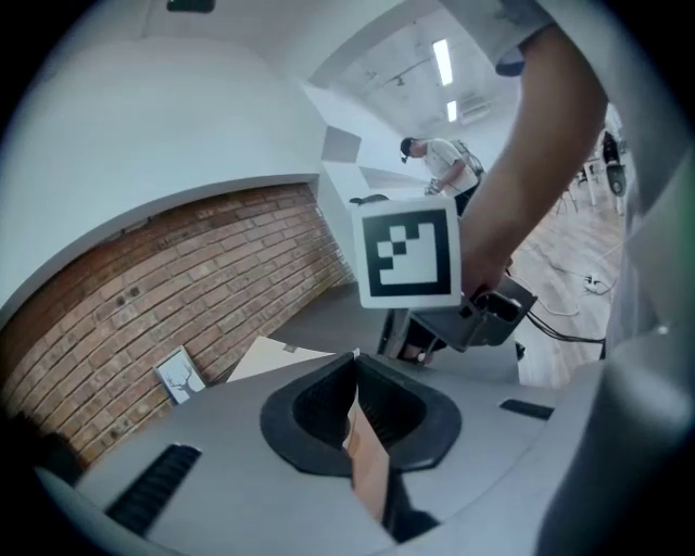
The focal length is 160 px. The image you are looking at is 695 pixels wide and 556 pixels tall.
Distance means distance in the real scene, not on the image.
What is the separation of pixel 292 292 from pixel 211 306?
1.222 feet

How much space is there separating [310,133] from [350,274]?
0.94 meters

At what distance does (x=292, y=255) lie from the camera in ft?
2.72

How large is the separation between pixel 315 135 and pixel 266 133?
0.919 ft

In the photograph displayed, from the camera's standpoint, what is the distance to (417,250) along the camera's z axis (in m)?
0.09

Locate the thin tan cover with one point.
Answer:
[367, 462]

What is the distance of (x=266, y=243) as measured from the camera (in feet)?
2.41

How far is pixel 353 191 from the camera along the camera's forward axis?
100.5 centimetres

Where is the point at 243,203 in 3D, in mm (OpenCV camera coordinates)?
(-521, -352, 670)

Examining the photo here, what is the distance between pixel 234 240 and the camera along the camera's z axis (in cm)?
62.1

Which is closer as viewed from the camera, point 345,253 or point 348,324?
point 348,324

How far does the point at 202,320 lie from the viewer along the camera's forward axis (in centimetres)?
48.0

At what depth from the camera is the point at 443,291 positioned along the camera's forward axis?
9.0cm

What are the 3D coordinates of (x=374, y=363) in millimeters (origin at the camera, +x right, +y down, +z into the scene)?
(14, 53, 92)

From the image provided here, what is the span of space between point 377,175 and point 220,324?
184.1 centimetres

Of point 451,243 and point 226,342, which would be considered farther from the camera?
point 226,342

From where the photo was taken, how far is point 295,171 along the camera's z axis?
75.8 centimetres

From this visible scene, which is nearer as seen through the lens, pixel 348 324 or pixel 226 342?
pixel 348 324
